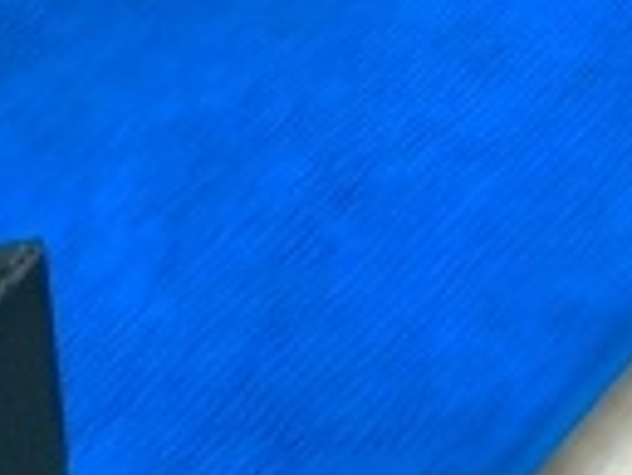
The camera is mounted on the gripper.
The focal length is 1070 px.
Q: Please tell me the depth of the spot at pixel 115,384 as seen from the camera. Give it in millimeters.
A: 163 mm
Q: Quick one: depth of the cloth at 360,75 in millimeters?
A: 195 mm
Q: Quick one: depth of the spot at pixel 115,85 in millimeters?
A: 200 mm
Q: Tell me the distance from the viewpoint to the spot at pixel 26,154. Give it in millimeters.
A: 193 mm
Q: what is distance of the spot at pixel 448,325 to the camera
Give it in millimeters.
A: 163 mm
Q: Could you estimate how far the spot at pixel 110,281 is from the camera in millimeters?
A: 174 mm
